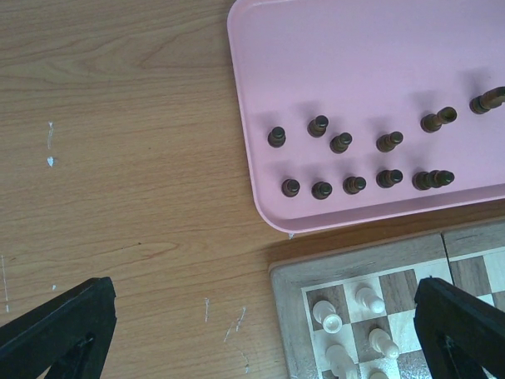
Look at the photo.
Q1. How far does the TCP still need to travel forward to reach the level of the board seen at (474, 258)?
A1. about 14cm

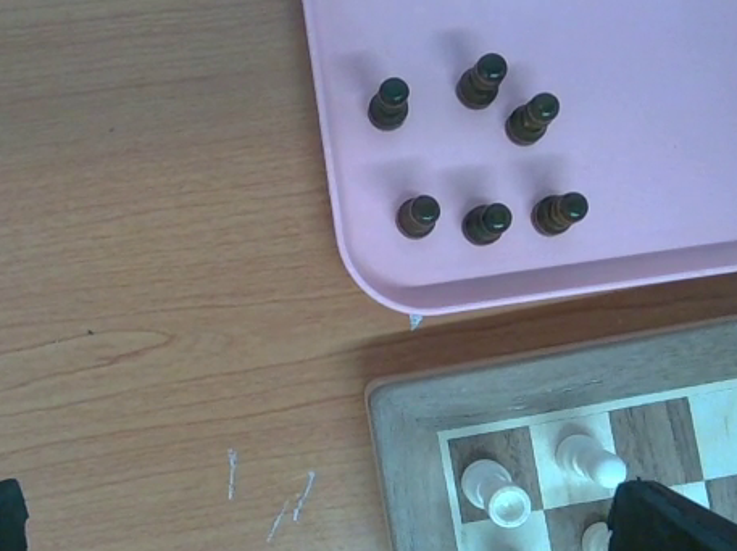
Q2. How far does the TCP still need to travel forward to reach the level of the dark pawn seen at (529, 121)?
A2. about 17cm

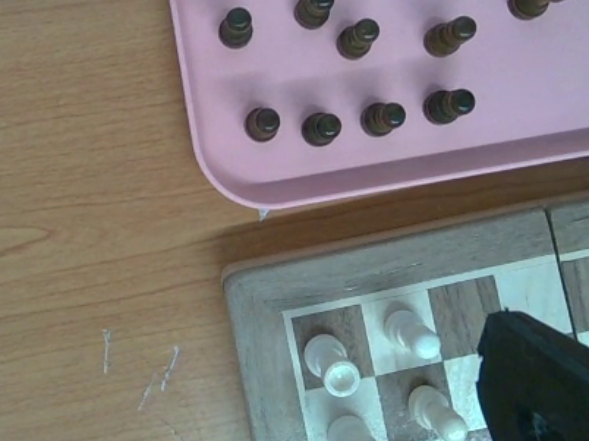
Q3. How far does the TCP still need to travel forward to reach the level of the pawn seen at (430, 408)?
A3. about 9cm

